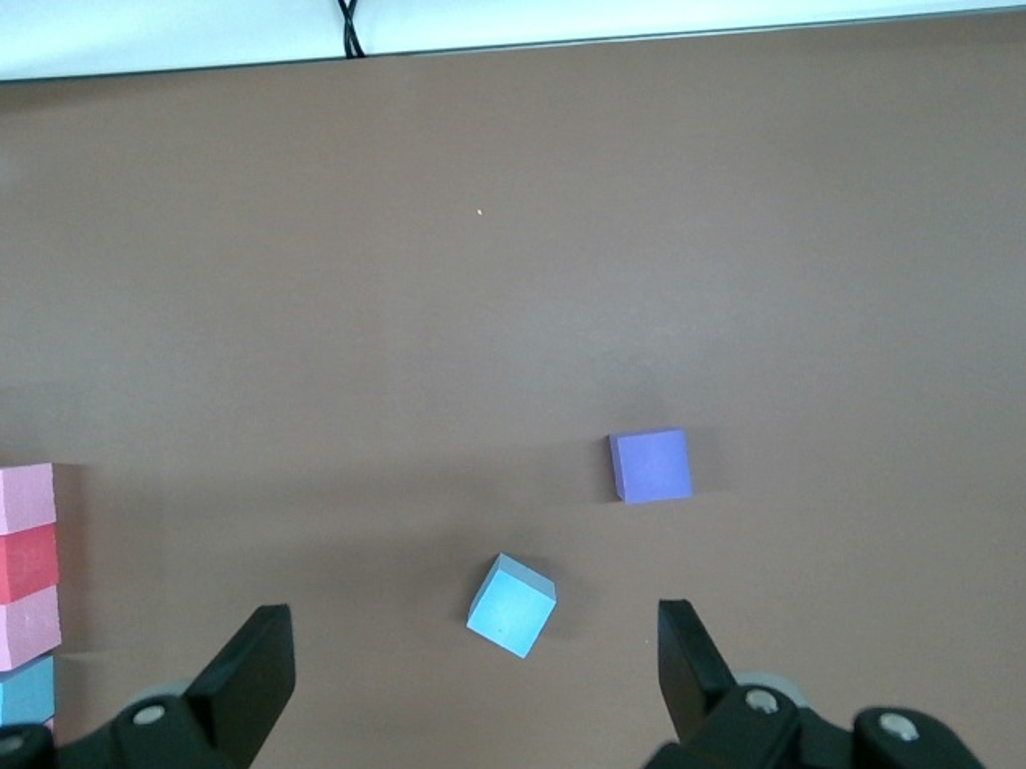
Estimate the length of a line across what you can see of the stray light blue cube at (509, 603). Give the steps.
True size ≈ 6.4 cm
Opposite edges: (481, 588), (544, 623)
Size in pixels = √((544 - 481)² + (623 - 588)²) = 72 px
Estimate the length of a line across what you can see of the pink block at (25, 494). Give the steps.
True size ≈ 5.9 cm
Opposite edges: (23, 466), (28, 528)
Size in pixels = √((28 - 23)² + (528 - 466)²) = 62 px
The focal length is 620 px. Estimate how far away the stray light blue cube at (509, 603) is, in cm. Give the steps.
Distance from the camera = focal length · true size / size in pixels = 620 · 6.4 / 72 = 55.1 cm
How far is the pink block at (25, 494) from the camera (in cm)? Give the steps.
Distance from the camera = focal length · true size / size in pixels = 620 · 5.9 / 62 = 59.0 cm
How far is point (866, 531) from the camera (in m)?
0.601
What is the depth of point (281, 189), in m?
0.614
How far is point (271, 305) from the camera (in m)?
0.613
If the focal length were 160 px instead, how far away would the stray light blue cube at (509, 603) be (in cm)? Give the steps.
Distance from the camera = focal length · true size / size in pixels = 160 · 6.4 / 72 = 14.2 cm
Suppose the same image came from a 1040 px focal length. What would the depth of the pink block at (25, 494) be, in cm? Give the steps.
Distance from the camera = focal length · true size / size in pixels = 1040 · 5.9 / 62 = 99.0 cm
